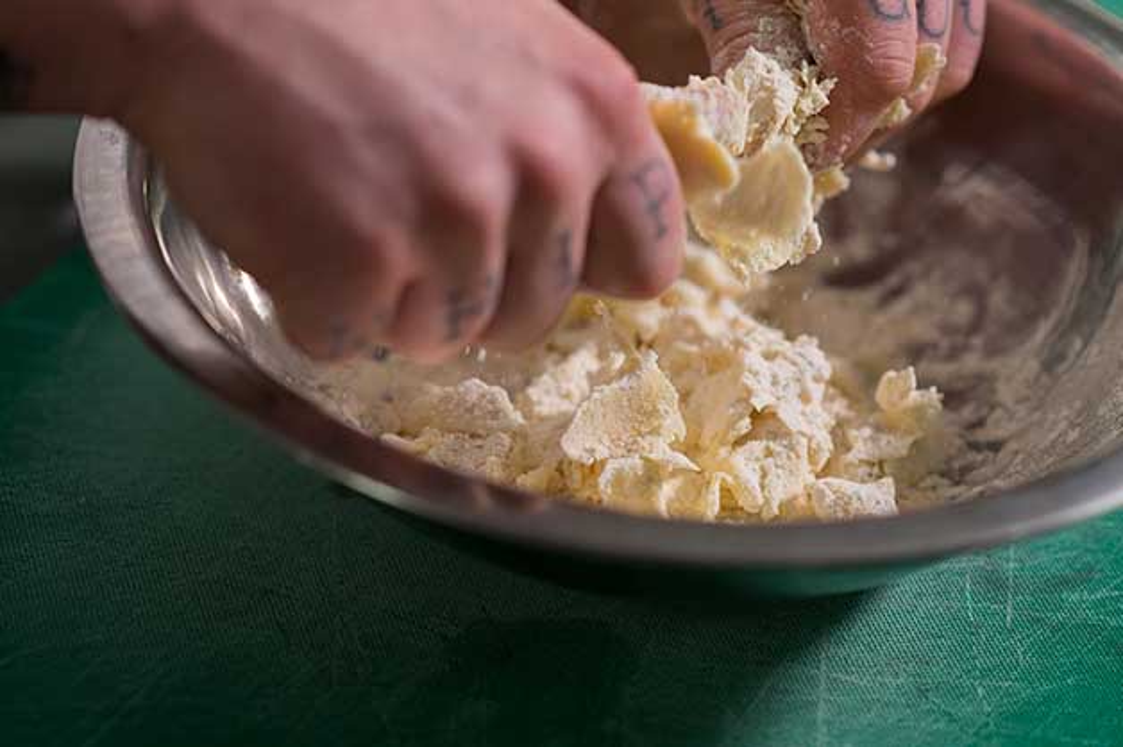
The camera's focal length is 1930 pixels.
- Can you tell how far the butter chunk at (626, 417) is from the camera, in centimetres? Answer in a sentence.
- The camera sees the butter chunk at (626, 417) at a depth of 58.3 centimetres.
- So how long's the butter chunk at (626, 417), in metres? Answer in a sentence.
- At its longest, the butter chunk at (626, 417) measures roughly 0.038 metres.
